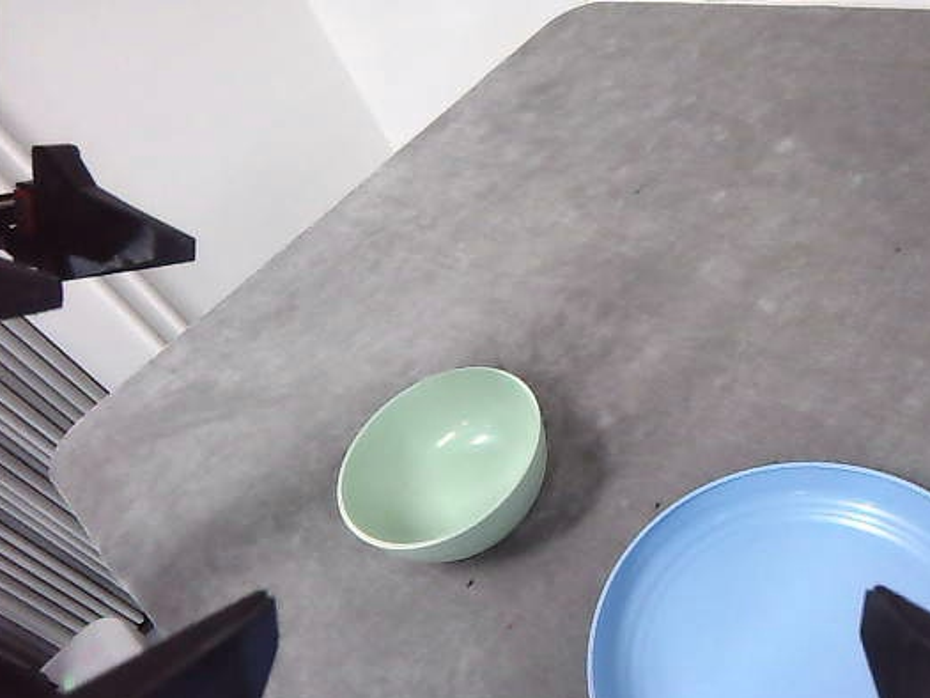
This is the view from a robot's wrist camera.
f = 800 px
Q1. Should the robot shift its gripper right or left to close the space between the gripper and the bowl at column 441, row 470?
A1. Left.

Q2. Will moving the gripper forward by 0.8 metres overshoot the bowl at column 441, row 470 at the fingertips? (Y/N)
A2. Y.

